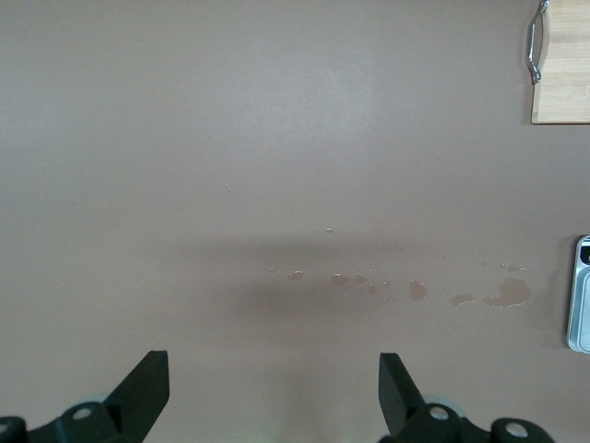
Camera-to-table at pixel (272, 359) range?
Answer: around 64.2 cm
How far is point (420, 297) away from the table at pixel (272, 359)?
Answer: around 28.5 cm
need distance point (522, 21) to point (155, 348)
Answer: around 80.6 cm
